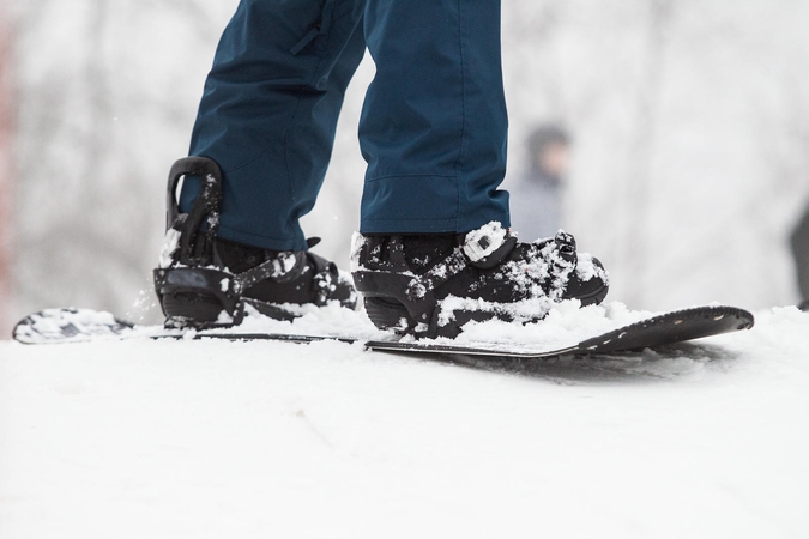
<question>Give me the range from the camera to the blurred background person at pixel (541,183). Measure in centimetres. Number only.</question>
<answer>403</answer>
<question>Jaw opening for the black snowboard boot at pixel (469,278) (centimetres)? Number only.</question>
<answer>11</answer>
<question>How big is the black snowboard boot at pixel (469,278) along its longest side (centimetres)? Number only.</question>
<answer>32</answer>
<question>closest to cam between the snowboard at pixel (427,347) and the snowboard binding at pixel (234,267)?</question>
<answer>snowboard</answer>
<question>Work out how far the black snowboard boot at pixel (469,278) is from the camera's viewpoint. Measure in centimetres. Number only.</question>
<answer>108</answer>
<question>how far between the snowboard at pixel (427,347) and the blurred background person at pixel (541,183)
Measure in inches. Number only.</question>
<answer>122</answer>
